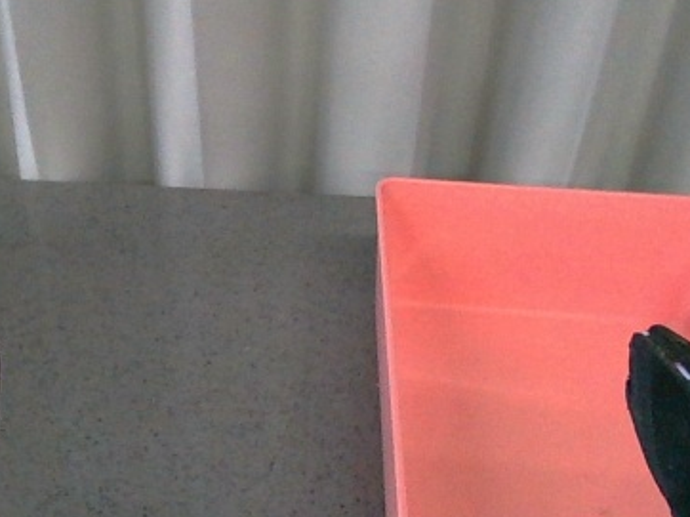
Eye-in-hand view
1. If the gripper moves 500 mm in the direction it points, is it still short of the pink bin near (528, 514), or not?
nope
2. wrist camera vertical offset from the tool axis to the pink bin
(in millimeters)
down by 300
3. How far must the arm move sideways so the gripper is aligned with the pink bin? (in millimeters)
right by 151
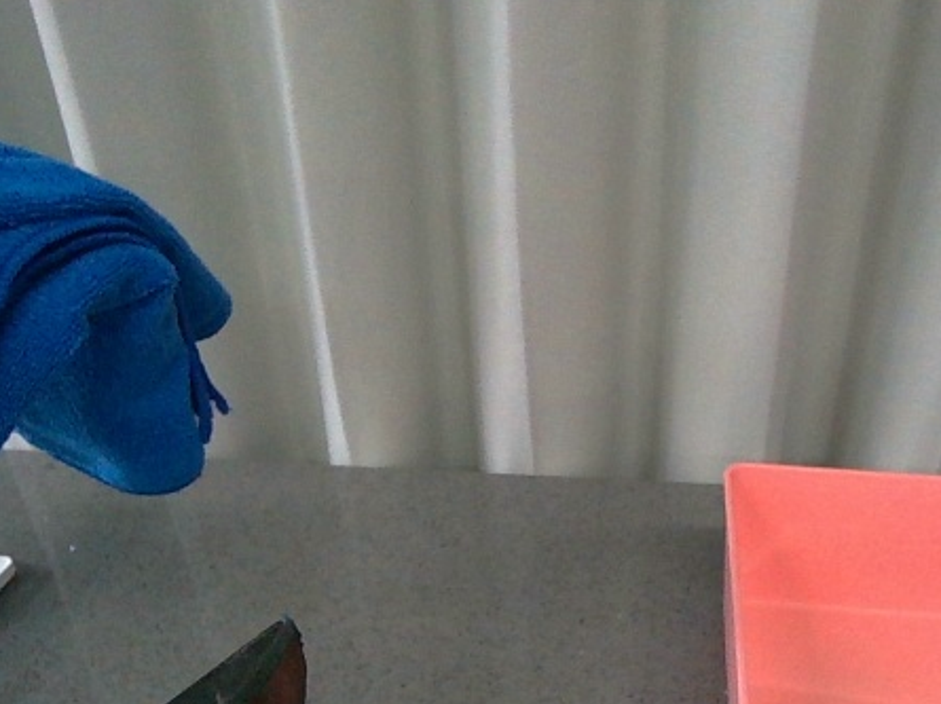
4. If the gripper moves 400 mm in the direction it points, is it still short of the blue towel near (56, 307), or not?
nope
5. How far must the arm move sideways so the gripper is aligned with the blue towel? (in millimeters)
left by 166
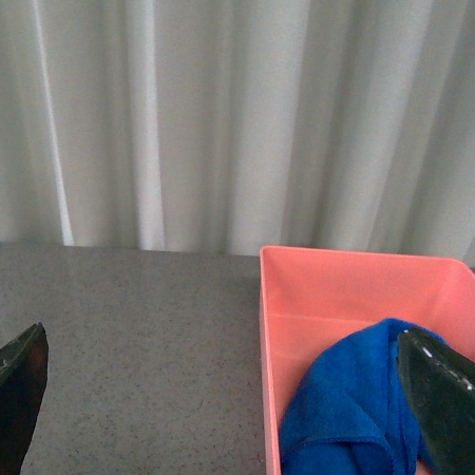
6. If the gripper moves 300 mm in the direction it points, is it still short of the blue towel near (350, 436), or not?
nope
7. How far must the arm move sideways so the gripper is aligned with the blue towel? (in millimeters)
right by 126
